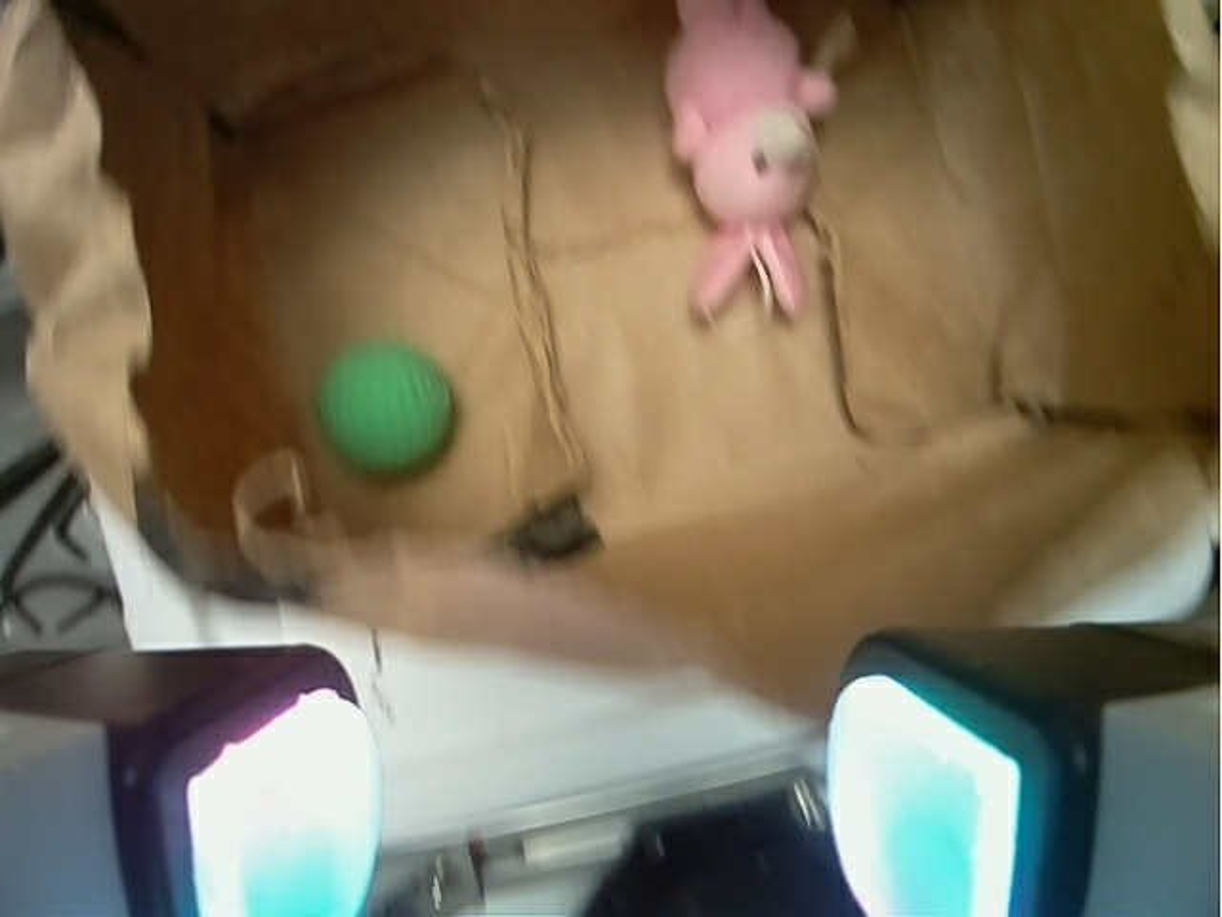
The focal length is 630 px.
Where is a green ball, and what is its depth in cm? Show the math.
Pixel: (388, 407)
Edges: (317, 409), (453, 409)
Span in the image = 453 − 317 = 136 px
Actual span ≈ 4.5 cm
Distance = focal length × actual span / span in the image = 630 × 4.5 / 136 = 20.8 cm
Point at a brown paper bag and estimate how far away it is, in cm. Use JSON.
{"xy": [802, 480], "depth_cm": 23.0}
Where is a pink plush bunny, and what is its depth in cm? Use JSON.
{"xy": [749, 153], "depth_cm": 19.9}
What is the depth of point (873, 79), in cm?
22.4
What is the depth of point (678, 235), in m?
0.231
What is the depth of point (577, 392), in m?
0.231
